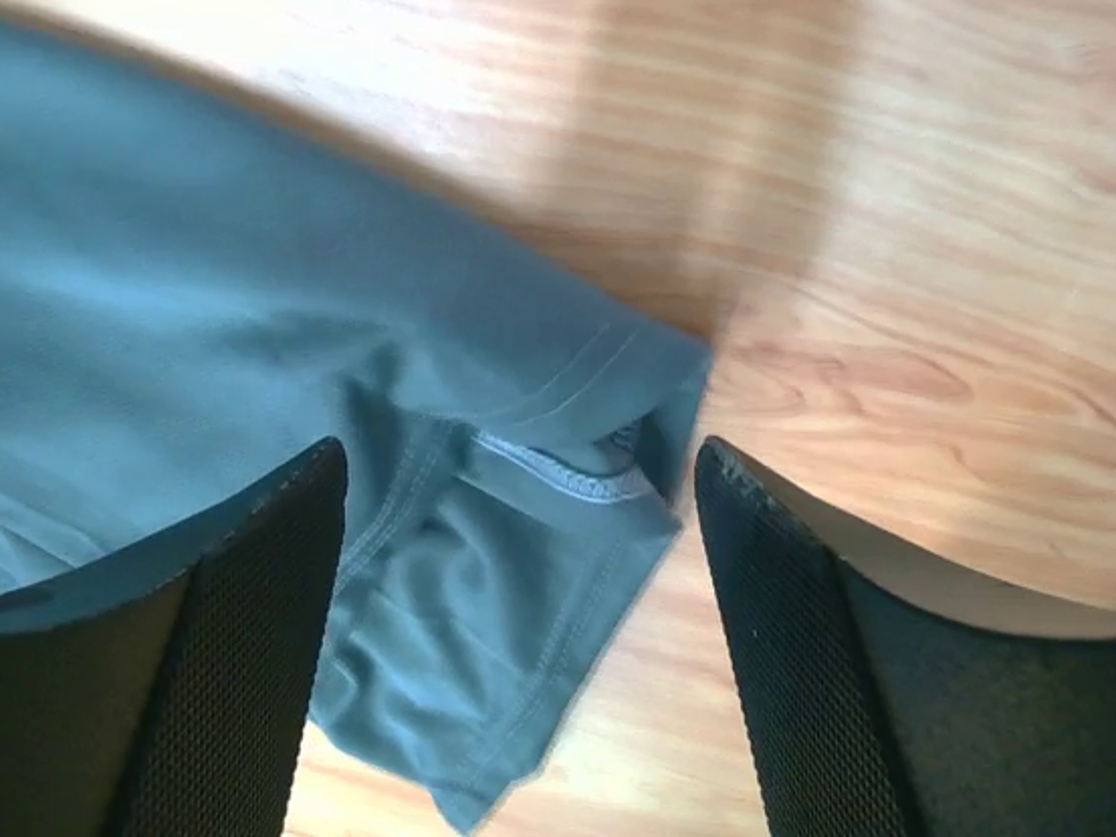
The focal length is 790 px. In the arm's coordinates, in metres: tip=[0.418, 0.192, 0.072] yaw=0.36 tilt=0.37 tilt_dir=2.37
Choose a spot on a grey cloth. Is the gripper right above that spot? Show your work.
Grey cloth: at (154, 293)
Where the gripper would land: (548, 363)
Offset right in the picture ≈ -0.095 m
Offset up in the picture ≈ 0.010 m
Picture right, in the arm's axes = (cos(yaw), sin(yaw)) = (cos(0.36), sin(0.36)) = (0.936, 0.352)
Picture up, in the arm's axes = (-sin(yaw), cos(yaw)) = (-0.352, 0.936)
Move = offset right * picture right + offset up * picture up = -0.095 * (0.936, 0.352) + 0.010 * (-0.352, 0.936) = (-0.092, -0.024) m
Goal = tip + move = (0.418, 0.192) + (-0.092, -0.024) = (0.326, 0.168) m
Distance to move = sqrt((-0.092)^2 + (-0.024)^2) = 0.095 m
Lined up (within 0.02 m)? 0.095 >= 0.02, so no
